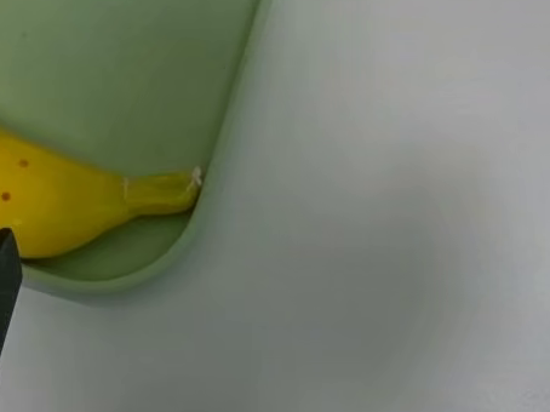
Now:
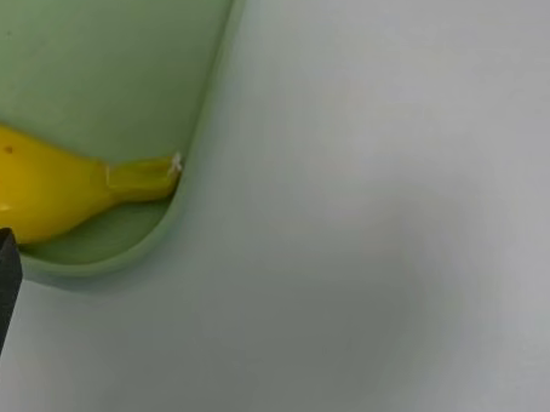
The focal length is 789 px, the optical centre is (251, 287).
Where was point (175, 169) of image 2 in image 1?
[195, 183]
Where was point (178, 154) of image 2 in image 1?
[198, 168]
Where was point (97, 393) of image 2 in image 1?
[112, 410]
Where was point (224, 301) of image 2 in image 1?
[243, 318]
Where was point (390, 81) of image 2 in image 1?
[419, 93]
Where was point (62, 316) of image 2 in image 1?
[77, 331]
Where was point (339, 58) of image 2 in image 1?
[367, 67]
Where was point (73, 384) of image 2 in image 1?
[87, 401]
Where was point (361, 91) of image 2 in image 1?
[389, 102]
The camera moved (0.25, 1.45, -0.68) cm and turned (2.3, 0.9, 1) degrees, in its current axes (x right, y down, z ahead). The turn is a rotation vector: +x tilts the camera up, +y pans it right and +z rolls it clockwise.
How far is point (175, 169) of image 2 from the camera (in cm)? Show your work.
Match in image 1: (195, 183)
Lens distortion: small
Without the rotation = (195, 183) rotated by (-2.3, -0.9, -1) degrees = (181, 216)
Shift in y = 216 - 169 = 47 px
Pixels from centre = 216 - 287 = -71 px
Depth = (focal length * move down - pixels from centre * move ahead) / shift = (789 * 1.45 - (-71) * (-0.68)) / 47 = (1144.05 - 48.28) / 47 = 1095.77 / 47 = 23.3 cm
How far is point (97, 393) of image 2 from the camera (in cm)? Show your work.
Match in image 1: (112, 410)
Lens distortion: small
Without the rotation = (112, 410) rotated by (-2.3, -0.9, -1) degrees = (101, 446)
Shift in y = 446 - 393 = 53 px
Pixels from centre = 446 - 287 = 159 px
Depth = (focal length * move down - pixels from centre * move ahead) / shift = (789 * 1.45 - 159 * (-0.68)) / 53 = (1144.05 - (-108.12)) / 53 = 1252.17 / 53 = 23.6 cm
